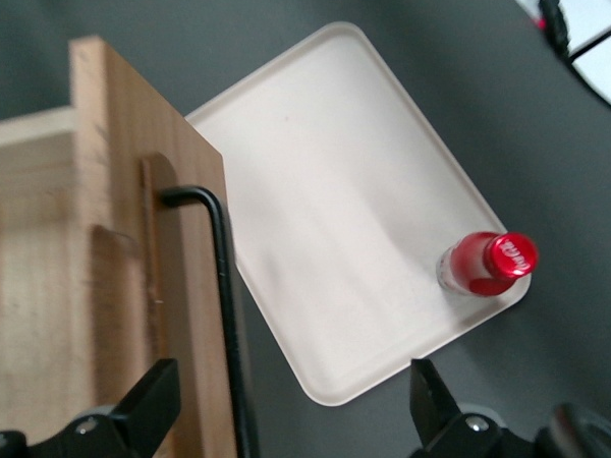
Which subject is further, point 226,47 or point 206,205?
point 226,47

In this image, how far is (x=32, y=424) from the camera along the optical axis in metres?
0.232

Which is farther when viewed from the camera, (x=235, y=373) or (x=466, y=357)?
(x=466, y=357)

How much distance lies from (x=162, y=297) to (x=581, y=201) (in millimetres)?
427

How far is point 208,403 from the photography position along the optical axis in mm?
192

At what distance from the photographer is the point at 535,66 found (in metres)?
0.433

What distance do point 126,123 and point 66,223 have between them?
117mm

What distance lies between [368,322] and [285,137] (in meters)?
0.236

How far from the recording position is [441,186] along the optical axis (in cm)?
43.2

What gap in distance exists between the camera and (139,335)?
0.161 metres

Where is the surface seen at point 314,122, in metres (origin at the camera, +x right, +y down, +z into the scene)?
(0.010, -0.128, 0.471)

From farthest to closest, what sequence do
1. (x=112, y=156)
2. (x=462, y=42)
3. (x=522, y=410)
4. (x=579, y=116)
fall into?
1. (x=462, y=42)
2. (x=579, y=116)
3. (x=522, y=410)
4. (x=112, y=156)

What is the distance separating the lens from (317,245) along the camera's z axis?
1.472 ft

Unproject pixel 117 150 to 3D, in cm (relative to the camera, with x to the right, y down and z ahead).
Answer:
(-7.9, -3.3, 16.5)

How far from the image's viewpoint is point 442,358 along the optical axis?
406mm

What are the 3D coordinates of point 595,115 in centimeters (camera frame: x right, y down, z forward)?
(31.3, -12.3, 41.3)

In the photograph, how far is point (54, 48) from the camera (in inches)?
22.18

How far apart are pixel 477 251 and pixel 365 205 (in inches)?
7.22

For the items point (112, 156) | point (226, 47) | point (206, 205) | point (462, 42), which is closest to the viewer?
point (112, 156)

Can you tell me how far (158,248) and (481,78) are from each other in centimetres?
41.8

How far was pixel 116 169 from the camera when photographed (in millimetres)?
163

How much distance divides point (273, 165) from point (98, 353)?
13.94 inches
